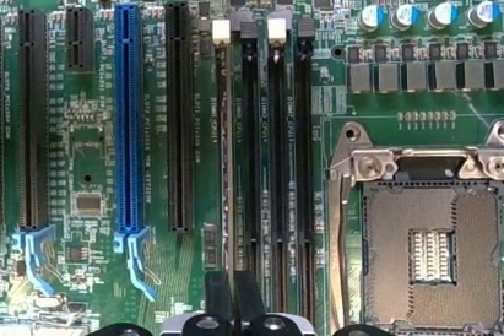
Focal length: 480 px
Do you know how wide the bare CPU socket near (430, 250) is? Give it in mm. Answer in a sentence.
To fit around the bare CPU socket near (430, 250), the fingers should spread 48 mm.
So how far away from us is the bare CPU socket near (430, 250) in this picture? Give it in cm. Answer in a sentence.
The camera sees the bare CPU socket near (430, 250) at a depth of 18.4 cm.
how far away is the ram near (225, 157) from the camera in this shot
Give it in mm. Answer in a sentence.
The ram near (225, 157) has a depth from the camera of 191 mm.
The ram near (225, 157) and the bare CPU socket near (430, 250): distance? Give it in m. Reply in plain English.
Straight-line distance, the ram near (225, 157) to the bare CPU socket near (430, 250): 0.086 m.
